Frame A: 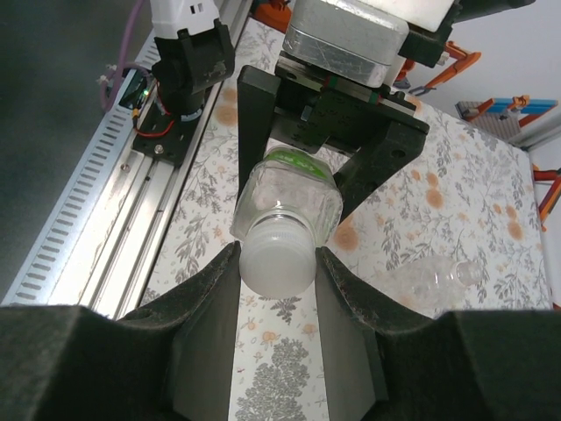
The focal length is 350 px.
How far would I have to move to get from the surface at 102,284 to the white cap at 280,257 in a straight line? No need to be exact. 342 millimeters
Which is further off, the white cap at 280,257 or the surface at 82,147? the surface at 82,147
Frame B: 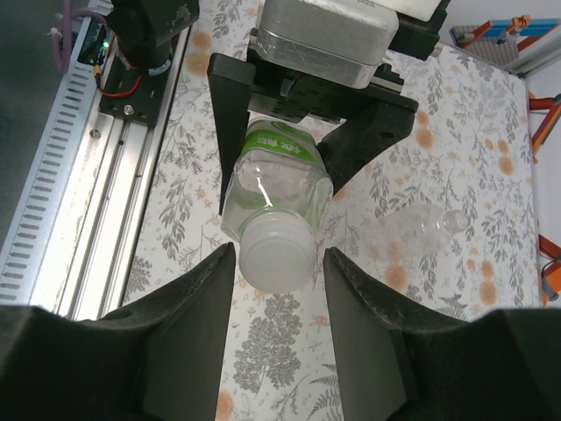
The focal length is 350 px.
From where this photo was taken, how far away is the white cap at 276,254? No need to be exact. 141 millimeters
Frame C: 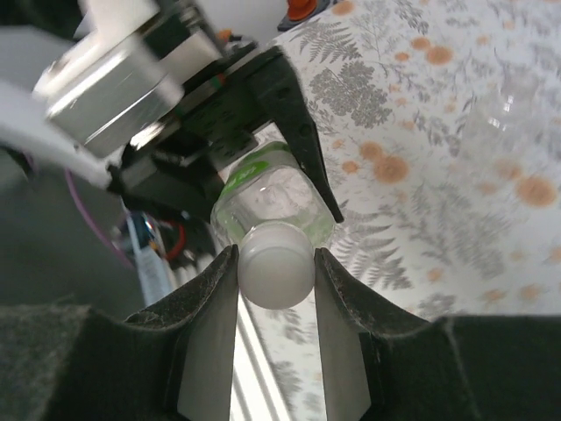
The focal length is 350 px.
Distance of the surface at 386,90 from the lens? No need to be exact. 537 millimeters
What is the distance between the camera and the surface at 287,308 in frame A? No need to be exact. 468 millimeters
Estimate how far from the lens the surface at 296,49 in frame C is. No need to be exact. 629 millimeters
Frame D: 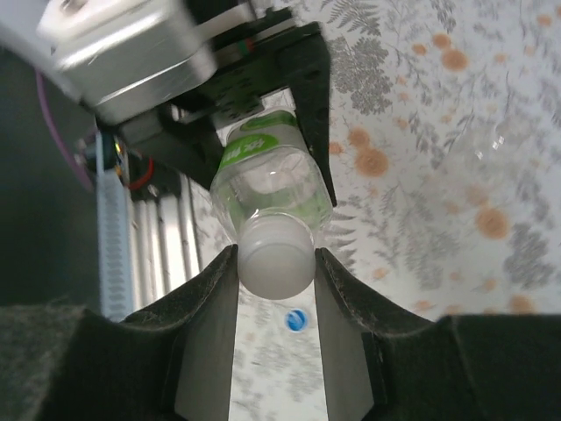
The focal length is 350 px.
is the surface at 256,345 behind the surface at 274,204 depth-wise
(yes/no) yes
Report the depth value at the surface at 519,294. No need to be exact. 412 millimeters
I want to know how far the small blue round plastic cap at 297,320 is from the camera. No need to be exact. 412 millimeters
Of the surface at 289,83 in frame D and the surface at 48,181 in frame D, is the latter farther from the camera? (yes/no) yes
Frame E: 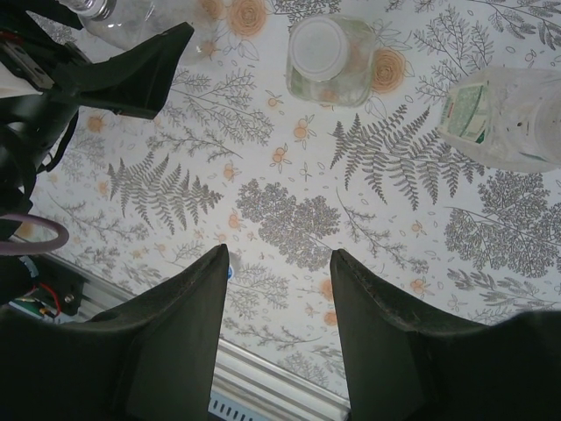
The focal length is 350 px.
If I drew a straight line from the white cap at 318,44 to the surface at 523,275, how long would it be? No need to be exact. 314 millimeters
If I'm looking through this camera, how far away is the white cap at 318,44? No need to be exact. 188 millimeters
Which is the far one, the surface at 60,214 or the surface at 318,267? the surface at 60,214
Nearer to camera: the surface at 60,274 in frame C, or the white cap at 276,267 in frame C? the white cap at 276,267 in frame C
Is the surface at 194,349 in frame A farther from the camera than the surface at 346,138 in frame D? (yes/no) no
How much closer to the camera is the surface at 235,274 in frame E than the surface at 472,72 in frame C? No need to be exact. 83 millimeters
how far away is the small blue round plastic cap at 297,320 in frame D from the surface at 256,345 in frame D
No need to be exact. 58 millimeters
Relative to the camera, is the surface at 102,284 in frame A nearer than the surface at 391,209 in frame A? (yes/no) yes
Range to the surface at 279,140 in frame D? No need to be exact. 186 millimeters
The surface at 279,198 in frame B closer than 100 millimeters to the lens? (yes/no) no
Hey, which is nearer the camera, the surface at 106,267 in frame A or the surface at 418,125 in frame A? the surface at 418,125 in frame A
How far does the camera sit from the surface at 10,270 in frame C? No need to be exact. 576 millimeters
